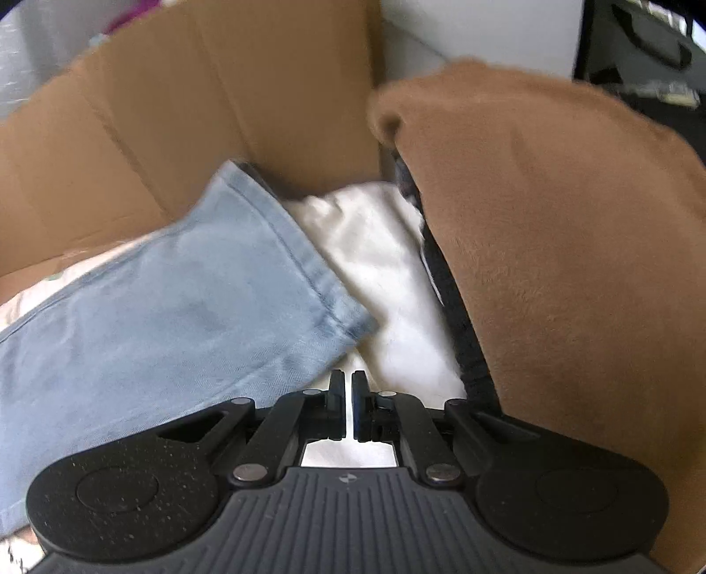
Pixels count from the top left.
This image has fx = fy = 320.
The Euclidean distance from the spot at (530, 135) to the cardboard wall at (176, 115) measures 26.6cm.
The z-distance from the camera to the cardboard wall at (176, 115) is 22.1cm.
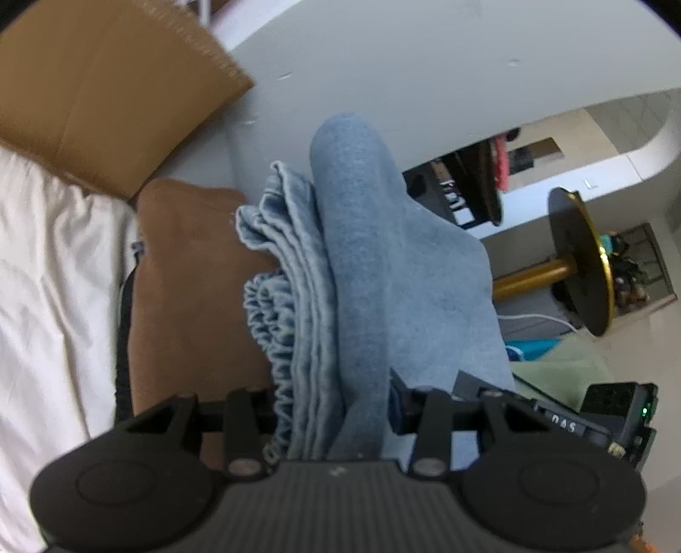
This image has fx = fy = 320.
The Euclidean distance from the spot at (211, 528) to the spot at (300, 156) measures 33.2cm.
The z-distance from the camera to the spot at (150, 278) is 15.9cm.
